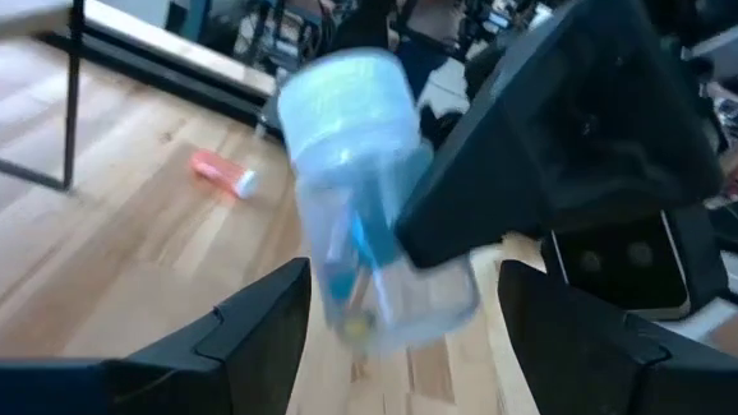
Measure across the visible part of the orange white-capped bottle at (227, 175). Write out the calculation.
Actual span ≈ 6.9 cm
Edge pixels: (190, 158), (255, 188)
Span in pixels = √((255 - 190)² + (188 - 158)²) = 72 px
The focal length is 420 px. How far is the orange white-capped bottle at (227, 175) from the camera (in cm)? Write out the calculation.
Distance = focal length × actual span / span in pixels = 420 × 6.9 / 72 = 40.2 cm
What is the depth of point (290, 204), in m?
0.428
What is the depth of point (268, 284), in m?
0.087
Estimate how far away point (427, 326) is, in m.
0.094
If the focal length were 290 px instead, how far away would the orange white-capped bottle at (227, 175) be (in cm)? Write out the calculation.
Distance = focal length × actual span / span in pixels = 290 × 6.9 / 72 = 27.8 cm
